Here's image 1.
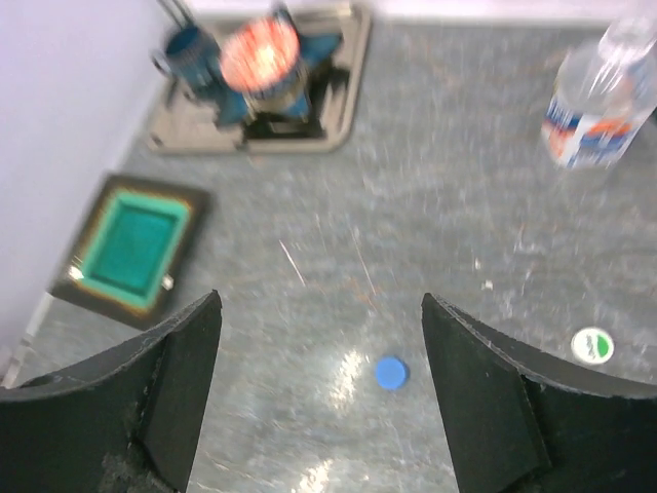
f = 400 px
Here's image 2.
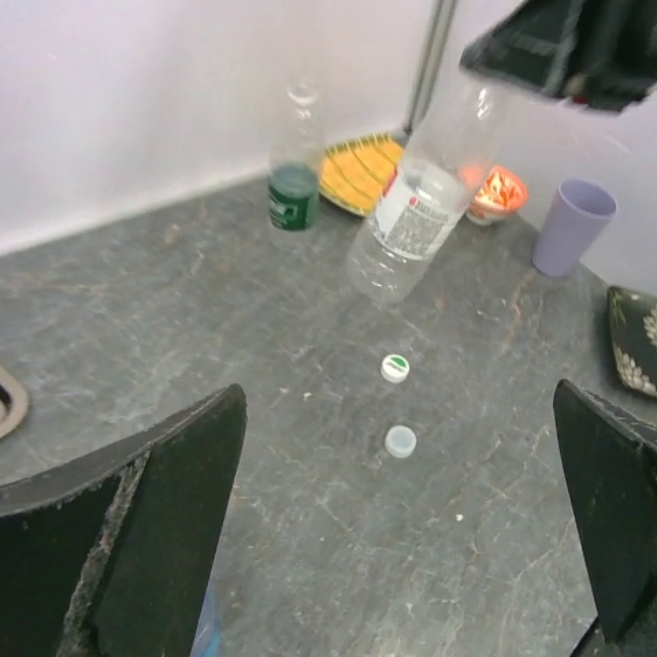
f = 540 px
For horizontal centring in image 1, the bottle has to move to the left.
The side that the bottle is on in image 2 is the right.
